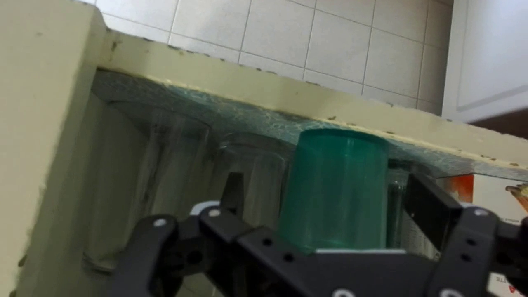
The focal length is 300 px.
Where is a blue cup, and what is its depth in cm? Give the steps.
Pixel: (339, 189)
Edges: (285, 188), (387, 192)
Apparent size = sqrt((387 - 285)^2 + (192 - 188)^2) = 102 px
Actual size ≈ 6.9 cm
Depth = focal length * actual size / apparent size = 300 * 6.9 / 102 = 20.3 cm
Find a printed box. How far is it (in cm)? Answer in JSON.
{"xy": [501, 198], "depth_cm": 25.5}
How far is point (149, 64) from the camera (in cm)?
16.1
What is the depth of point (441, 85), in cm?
56.6
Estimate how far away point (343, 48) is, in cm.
52.9
